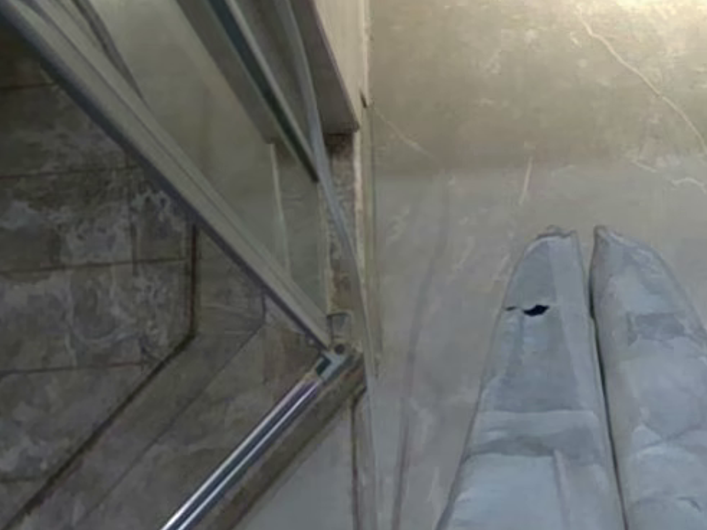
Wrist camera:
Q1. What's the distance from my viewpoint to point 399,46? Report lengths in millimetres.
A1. approx. 780 millimetres

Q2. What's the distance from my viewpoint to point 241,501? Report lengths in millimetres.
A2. approx. 654 millimetres

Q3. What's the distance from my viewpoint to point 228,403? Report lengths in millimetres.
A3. approx. 667 millimetres

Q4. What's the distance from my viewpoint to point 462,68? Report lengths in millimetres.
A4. approx. 765 millimetres

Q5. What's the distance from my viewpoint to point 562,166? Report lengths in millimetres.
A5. approx. 723 millimetres

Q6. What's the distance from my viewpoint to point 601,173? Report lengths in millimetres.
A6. approx. 716 millimetres

